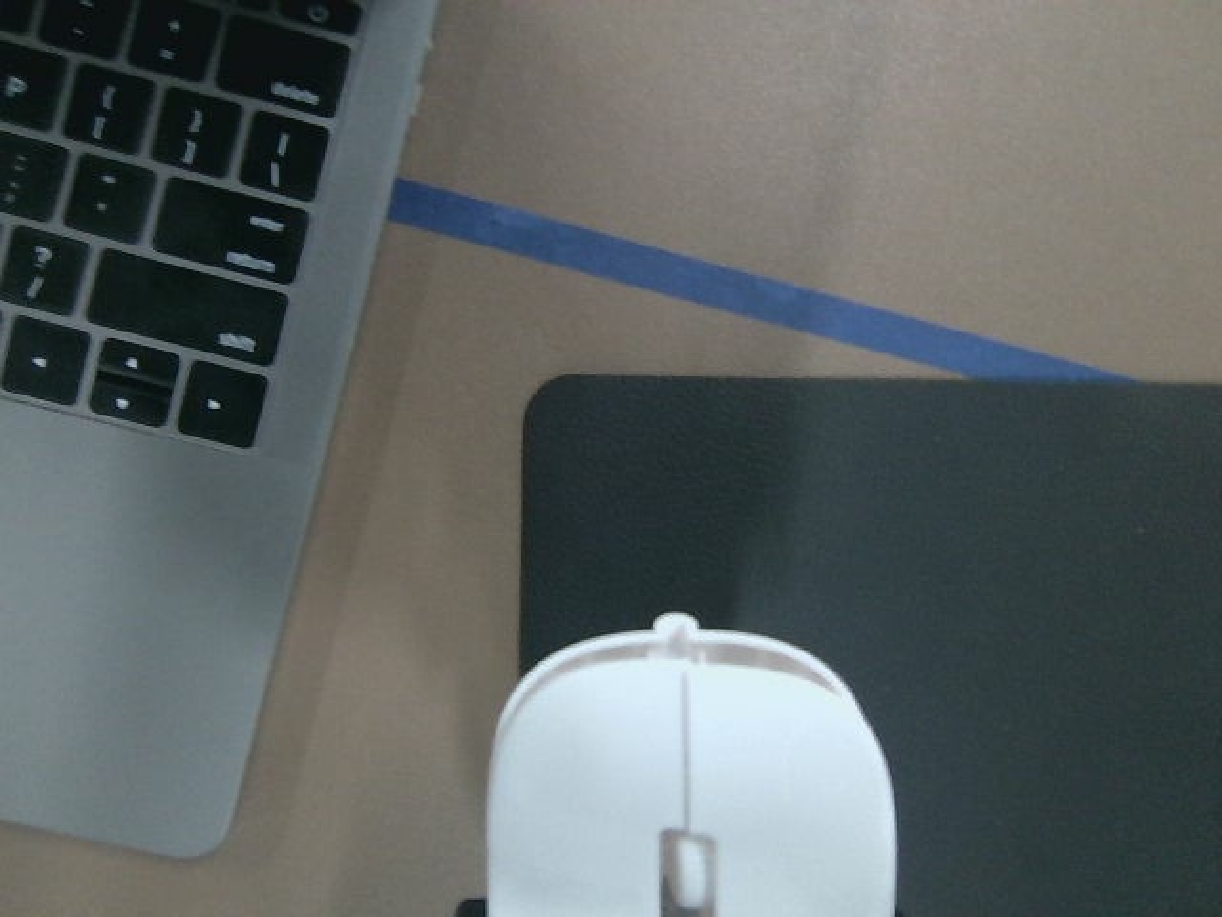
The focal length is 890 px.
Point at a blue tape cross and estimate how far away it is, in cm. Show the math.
Location: (430, 209)
Edge pixels: (393, 198), (1058, 380)
Apparent size = sqrt((1058 - 393)^2 + (380 - 198)^2) = 689 px
Physical size ≈ 16.2 cm
Distance = focal length * physical size / apparent size = 890 * 16.2 / 689 = 20.9 cm
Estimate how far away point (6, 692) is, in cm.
19.8
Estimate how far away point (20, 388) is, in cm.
19.3
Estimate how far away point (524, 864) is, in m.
0.13
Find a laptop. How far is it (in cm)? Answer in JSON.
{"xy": [201, 148], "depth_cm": 19.2}
